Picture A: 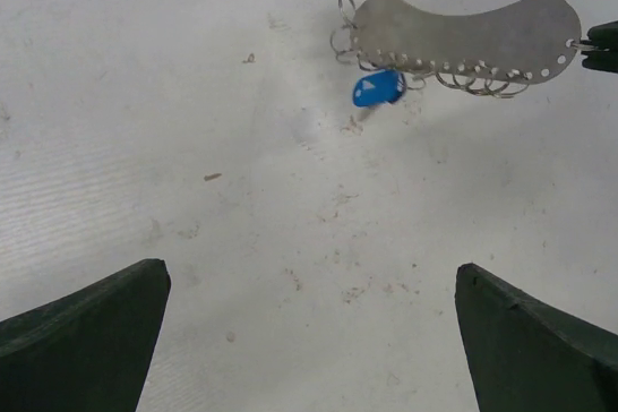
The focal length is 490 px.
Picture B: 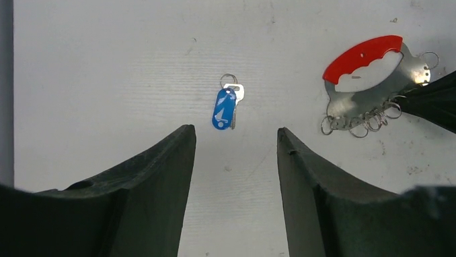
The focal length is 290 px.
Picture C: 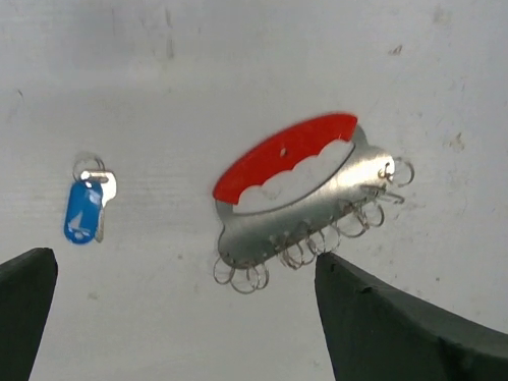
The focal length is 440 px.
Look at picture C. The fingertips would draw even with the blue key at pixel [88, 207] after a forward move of 4.3 inches.
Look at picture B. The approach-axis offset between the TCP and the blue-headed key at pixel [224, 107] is 4.9 inches.
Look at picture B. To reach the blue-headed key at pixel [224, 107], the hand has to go left.
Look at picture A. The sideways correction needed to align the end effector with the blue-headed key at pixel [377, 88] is 1.6 inches to the right.
